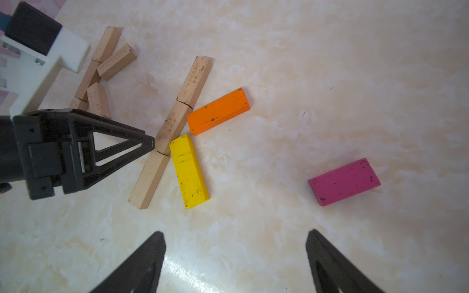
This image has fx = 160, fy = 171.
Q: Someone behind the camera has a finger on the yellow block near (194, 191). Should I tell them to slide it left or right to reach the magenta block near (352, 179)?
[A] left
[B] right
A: [B] right
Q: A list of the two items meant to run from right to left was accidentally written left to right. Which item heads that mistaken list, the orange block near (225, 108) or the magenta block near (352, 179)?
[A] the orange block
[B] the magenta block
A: [A] the orange block
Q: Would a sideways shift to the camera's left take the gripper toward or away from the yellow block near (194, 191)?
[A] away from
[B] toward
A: [B] toward
